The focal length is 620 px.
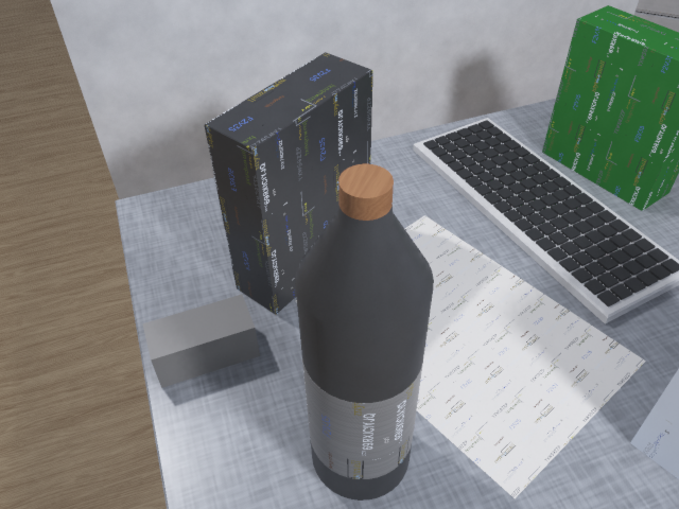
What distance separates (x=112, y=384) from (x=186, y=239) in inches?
34.87

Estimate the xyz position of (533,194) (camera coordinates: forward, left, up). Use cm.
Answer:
(79.0, -24.3, 7.5)

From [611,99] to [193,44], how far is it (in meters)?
0.56

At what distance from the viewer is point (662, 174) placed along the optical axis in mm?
752

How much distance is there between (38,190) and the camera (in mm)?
2030

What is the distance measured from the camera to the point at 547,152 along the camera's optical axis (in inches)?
34.06

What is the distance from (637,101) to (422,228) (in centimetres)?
28.3

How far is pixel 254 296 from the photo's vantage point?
26.88 inches

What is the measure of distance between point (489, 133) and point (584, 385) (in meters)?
0.41

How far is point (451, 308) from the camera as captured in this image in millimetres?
679

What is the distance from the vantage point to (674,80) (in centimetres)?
67.7

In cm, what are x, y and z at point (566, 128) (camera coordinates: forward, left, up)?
(82.3, -29.6, 16.5)

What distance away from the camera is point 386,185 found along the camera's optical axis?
338 millimetres

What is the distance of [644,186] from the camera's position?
0.77 m

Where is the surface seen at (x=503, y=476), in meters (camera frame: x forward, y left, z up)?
(0.544, -0.142, -0.193)

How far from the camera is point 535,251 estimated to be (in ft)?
2.36

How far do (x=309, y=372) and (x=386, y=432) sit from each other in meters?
0.08

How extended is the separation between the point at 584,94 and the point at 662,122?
103 millimetres
